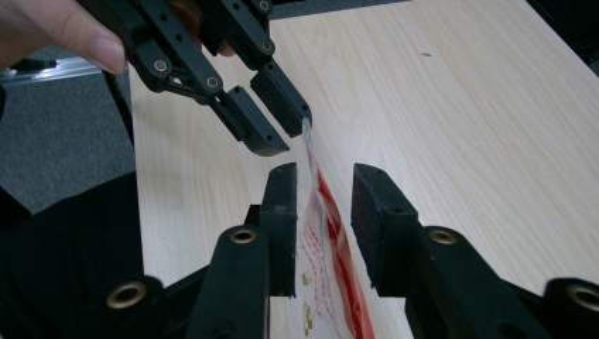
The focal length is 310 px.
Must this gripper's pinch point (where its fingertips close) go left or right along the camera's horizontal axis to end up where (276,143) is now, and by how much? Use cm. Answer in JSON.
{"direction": "left", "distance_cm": 2.0}

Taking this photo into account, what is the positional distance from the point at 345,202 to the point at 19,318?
33.3 centimetres

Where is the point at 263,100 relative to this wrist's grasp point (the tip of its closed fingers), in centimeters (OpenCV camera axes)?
(-2.9, -4.5, 6.1)

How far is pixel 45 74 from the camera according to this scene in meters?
1.093

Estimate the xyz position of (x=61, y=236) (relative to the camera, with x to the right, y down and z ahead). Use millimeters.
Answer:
(-265, 75, 340)

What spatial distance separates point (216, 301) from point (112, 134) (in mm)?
1162

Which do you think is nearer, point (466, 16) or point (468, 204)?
point (468, 204)

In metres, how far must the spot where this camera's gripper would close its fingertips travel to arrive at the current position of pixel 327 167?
0.216

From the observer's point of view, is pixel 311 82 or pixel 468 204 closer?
pixel 468 204

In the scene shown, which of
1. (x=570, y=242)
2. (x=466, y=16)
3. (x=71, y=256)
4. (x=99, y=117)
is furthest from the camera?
(x=99, y=117)

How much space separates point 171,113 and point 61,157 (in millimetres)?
893

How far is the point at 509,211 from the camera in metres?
0.316

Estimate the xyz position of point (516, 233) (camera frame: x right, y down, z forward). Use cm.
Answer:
(21.8, 6.5, 30.6)

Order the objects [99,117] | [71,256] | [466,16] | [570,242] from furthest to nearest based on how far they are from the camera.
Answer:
1. [99,117]
2. [466,16]
3. [71,256]
4. [570,242]

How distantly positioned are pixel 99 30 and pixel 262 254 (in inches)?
4.90

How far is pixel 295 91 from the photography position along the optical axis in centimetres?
16.3

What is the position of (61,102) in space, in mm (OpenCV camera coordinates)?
(-833, -235, 1068)

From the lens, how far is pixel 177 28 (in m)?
0.134

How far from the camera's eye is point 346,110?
361 millimetres

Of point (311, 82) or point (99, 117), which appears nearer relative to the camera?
point (311, 82)

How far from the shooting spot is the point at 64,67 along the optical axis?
43.32 inches

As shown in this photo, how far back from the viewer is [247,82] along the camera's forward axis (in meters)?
0.371

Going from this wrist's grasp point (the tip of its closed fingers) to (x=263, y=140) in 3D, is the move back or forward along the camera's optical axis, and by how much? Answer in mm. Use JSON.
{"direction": "forward", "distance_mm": 36}

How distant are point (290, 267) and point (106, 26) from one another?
12.9 centimetres

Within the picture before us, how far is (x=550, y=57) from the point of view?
0.423 m

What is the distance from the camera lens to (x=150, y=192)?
30.2cm

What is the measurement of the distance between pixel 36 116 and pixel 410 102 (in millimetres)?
1235
